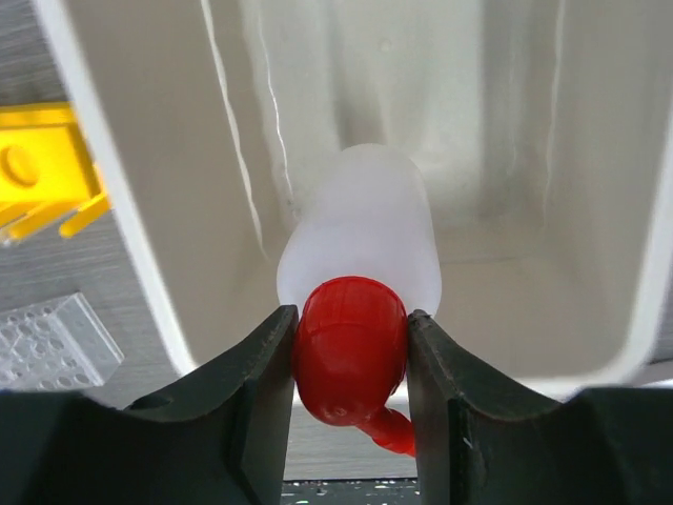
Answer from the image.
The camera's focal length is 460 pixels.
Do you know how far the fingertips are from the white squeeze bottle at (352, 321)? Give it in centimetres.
2.6 cm
